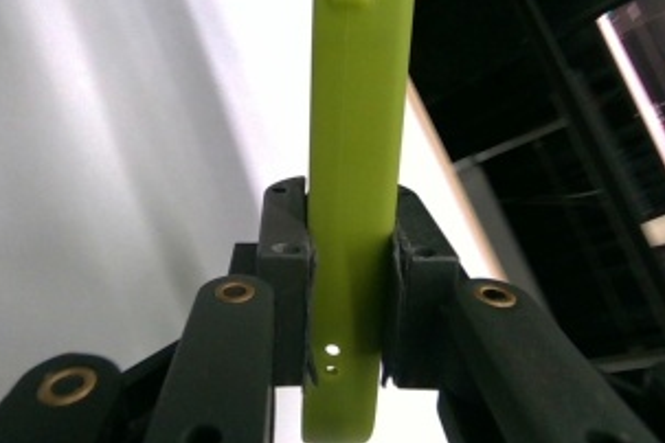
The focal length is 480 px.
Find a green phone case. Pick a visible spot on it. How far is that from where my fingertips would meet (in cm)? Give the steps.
Where the fingertips would meet: pixel (327, 209), depth: about 11.2 cm
Green phone case: pixel (358, 139), depth: about 7.7 cm
Ahead = object depth - fingertip depth = 7.7 - 11.2 = -3.5 cm
Right of the fingertips: about 0.2 cm
Down from the fingertips: about -1.3 cm
Straight-line distance = sqrt(ahead^2 + right^2 + down^2) = sqrt((-3.5)^2 + 0.2^2 + (-1.3)^2) = 3.7 cm
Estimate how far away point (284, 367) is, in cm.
7.8
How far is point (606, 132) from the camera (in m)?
1.093
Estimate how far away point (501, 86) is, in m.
1.333
